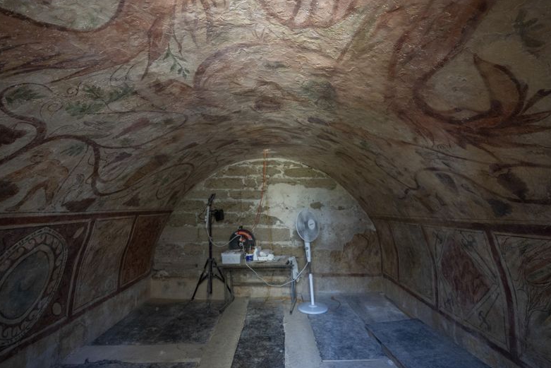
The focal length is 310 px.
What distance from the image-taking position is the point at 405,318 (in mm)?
5357

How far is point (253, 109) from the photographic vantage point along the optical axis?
3624mm

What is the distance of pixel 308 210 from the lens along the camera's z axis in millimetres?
6945

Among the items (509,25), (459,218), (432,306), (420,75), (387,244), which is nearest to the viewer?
(509,25)

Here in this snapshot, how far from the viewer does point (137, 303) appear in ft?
20.4

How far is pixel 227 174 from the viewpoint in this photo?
278 inches

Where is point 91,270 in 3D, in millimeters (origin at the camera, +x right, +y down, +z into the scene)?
(-2719, 1281, 4598)

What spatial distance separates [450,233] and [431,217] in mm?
324

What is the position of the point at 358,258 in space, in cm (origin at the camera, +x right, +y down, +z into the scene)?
(183, 165, 687)

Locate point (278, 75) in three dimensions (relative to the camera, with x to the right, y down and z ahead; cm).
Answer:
(2, -94, 272)

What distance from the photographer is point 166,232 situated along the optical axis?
22.9ft

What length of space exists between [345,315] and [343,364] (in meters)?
1.69

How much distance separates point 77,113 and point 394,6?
93.7 inches

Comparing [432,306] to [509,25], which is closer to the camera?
[509,25]

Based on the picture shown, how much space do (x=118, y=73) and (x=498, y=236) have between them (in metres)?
3.65

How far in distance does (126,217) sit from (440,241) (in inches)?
184

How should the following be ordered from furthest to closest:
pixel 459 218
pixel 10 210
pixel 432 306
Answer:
pixel 432 306 > pixel 459 218 > pixel 10 210

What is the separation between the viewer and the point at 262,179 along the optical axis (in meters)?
7.05

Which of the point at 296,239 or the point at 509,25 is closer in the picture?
the point at 509,25

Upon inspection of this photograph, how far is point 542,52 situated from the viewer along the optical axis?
1527 mm

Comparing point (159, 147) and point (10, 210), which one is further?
point (159, 147)

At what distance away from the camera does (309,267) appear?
21.9 ft

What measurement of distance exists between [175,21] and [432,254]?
4.45 meters
